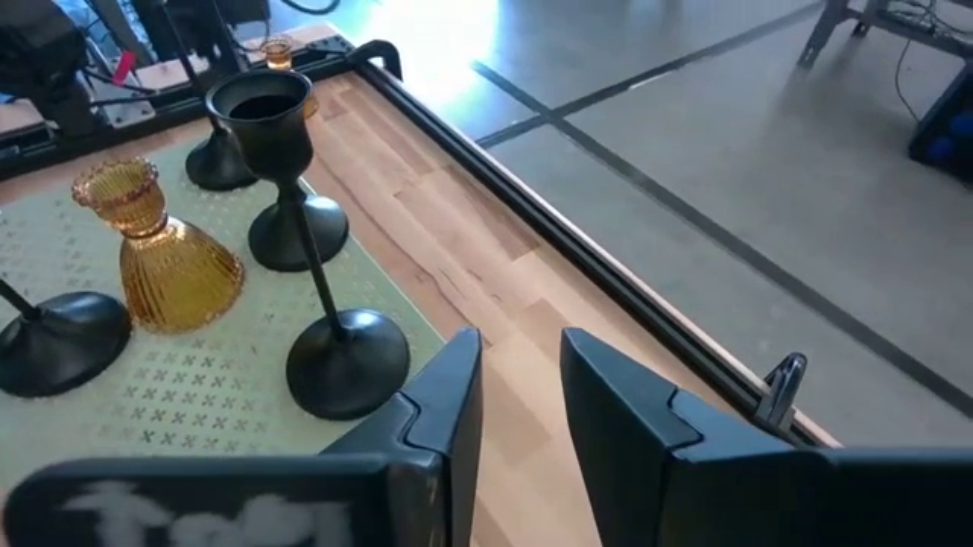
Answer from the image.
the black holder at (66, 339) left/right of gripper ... Left.
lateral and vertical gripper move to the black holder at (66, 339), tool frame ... Left 240 mm / down 73 mm.
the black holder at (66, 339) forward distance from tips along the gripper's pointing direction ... 142 mm.
